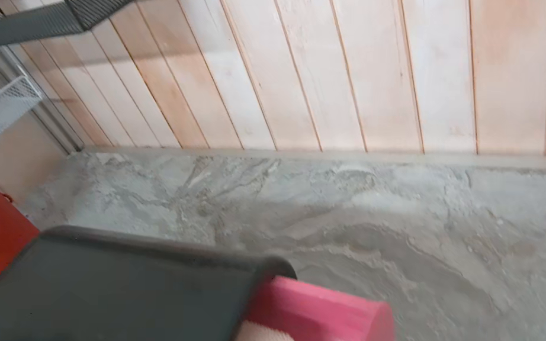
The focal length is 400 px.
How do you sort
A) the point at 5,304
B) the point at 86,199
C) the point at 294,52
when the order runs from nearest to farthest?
the point at 5,304 < the point at 294,52 < the point at 86,199

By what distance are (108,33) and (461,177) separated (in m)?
0.552

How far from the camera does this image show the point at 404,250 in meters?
0.399

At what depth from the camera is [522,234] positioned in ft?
1.175

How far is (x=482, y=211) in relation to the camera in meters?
0.391

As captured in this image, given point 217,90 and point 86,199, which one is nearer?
point 217,90

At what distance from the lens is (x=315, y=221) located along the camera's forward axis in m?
0.475

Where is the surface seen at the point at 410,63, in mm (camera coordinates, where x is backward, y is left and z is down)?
(-438, -160, -116)

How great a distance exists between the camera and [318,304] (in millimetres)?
211

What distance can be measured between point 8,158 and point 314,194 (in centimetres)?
58.8

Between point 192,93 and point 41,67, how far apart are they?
320 mm

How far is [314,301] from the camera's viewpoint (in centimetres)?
21.1

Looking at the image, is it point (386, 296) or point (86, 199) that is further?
point (86, 199)

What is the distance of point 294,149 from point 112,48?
12.82 inches

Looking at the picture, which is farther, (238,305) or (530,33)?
(530,33)

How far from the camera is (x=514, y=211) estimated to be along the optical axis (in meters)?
0.375

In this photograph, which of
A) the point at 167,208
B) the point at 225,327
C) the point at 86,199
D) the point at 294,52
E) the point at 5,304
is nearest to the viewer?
the point at 225,327

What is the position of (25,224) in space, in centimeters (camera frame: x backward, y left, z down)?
(-61.4, 35.0, 7.0)

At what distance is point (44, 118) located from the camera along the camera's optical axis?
81.5 cm

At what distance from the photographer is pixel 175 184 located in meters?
0.645

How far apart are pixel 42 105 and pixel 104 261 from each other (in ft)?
2.200

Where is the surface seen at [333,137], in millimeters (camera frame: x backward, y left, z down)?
(-571, -90, -46)

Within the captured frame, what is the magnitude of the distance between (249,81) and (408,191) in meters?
0.272
